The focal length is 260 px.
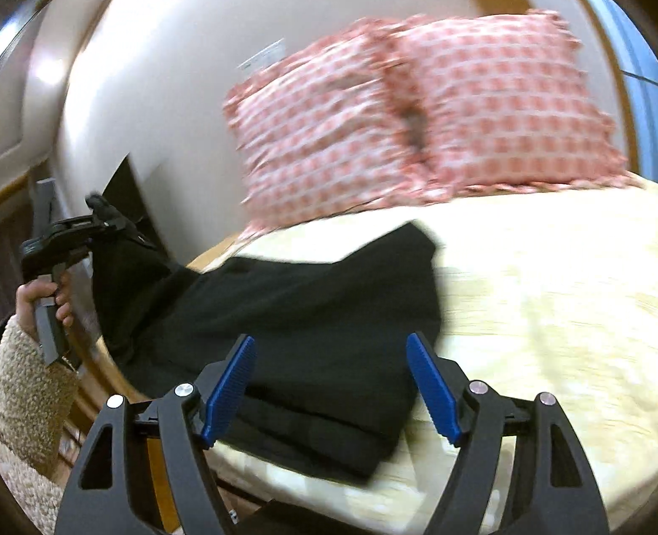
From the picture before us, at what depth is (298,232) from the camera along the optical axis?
0.536 metres

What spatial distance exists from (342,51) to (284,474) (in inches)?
26.34

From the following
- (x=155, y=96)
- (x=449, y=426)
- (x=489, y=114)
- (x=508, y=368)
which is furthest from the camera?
(x=155, y=96)

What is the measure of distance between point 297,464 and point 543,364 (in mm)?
149

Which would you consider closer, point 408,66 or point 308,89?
point 408,66

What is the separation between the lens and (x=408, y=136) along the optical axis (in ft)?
1.567

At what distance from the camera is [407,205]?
1.408 ft

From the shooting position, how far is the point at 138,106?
2.477 feet

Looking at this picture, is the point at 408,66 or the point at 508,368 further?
the point at 408,66

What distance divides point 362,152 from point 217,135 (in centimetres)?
53.7

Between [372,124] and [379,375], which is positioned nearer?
[379,375]

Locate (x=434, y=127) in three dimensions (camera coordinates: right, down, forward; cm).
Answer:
(20.4, -27.1, 42.0)

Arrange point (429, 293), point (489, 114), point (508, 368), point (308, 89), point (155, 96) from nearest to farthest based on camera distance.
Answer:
point (508, 368) < point (429, 293) < point (489, 114) < point (308, 89) < point (155, 96)

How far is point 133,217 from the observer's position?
0.801 m

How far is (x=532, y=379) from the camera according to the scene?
10.1cm

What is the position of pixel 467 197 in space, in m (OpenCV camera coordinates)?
(0.234, -0.120, 0.385)

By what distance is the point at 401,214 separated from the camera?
16.16 inches

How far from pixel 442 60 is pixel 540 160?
0.243 meters

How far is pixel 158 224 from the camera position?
1062 millimetres

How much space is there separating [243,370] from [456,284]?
184mm

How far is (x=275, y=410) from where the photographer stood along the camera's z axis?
0.465 feet

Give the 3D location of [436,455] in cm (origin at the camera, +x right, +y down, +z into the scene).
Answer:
(5.2, 9.0, 9.3)

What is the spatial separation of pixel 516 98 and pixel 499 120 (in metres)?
0.055
